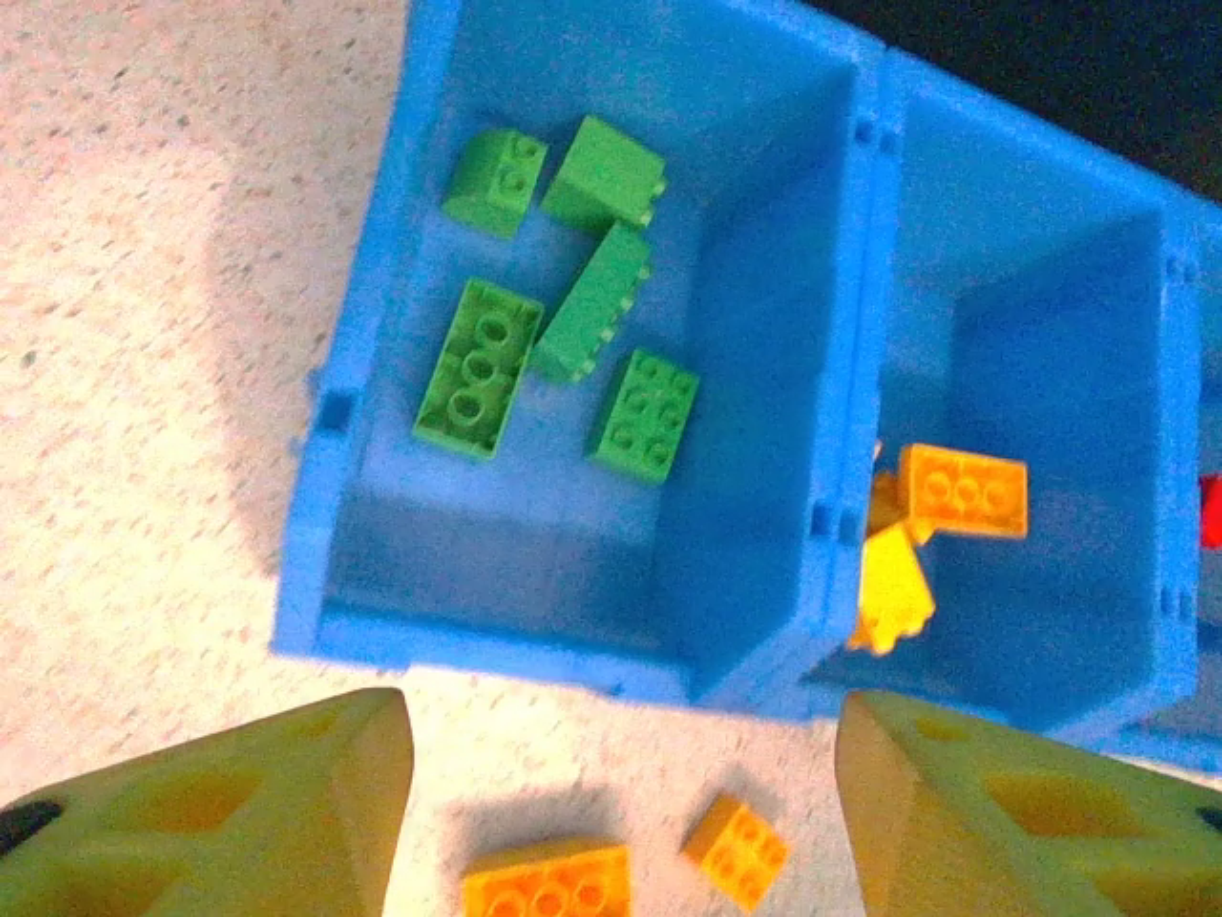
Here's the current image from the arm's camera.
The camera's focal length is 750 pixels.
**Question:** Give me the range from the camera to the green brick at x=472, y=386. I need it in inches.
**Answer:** 11.3 inches

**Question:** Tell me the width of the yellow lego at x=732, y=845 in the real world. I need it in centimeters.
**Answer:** 3.6 centimeters

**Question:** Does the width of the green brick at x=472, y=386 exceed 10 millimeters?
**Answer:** Yes

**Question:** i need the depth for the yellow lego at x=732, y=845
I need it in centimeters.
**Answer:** 30.1 centimeters

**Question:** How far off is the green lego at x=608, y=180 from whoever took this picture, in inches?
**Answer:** 11.9 inches

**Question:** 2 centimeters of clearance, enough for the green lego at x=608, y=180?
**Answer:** No

